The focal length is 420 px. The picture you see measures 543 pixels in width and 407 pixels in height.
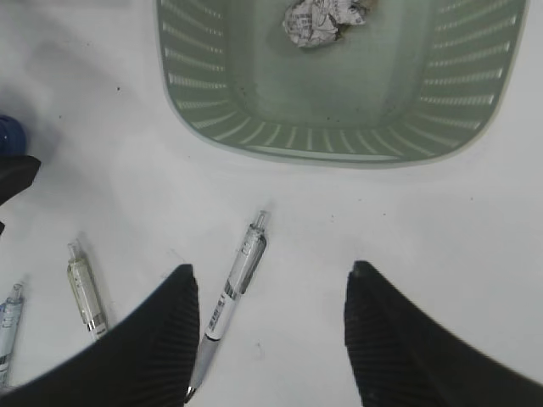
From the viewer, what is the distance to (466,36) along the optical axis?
211 mm

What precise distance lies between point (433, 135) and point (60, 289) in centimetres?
27.1

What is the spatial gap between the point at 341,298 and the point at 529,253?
125 mm

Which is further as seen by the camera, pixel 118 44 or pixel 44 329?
pixel 44 329

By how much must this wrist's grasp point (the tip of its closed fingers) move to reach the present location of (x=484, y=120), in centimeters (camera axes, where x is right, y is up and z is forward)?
(9.0, 5.3, 5.5)

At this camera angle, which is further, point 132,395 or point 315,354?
point 315,354

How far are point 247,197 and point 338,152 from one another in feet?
0.322

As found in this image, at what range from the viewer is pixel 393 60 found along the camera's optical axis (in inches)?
10.09

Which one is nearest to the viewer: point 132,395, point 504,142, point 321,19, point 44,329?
point 132,395

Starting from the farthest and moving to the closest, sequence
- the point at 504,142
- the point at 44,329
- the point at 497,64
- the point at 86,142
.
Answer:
the point at 44,329
the point at 86,142
the point at 504,142
the point at 497,64

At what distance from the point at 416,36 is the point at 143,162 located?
192 millimetres

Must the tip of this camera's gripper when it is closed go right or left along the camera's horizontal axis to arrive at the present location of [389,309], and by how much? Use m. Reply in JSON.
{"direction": "right", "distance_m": 0.026}

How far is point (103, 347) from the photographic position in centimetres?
7.7

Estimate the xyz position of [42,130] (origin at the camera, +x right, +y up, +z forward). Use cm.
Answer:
(-15.7, 3.9, 28.6)

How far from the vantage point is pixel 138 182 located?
0.940ft

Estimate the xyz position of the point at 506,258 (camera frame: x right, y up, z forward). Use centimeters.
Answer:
(15.2, -4.7, 27.4)

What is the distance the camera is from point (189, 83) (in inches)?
8.14

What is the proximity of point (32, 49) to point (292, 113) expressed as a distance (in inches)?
7.01

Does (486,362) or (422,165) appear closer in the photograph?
(486,362)

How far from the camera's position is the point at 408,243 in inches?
10.95

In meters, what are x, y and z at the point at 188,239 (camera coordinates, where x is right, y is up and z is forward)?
(-0.059, -0.037, 0.290)

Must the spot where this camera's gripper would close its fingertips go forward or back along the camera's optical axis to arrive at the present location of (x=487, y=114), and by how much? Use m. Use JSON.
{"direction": "forward", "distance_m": 0.056}

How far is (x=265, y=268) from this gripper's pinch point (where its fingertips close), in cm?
17.0

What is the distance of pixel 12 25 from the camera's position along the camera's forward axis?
0.910ft

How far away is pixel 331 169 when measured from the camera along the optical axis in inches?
10.81

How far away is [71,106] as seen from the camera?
0.926ft

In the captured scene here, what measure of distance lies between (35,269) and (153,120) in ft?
0.459
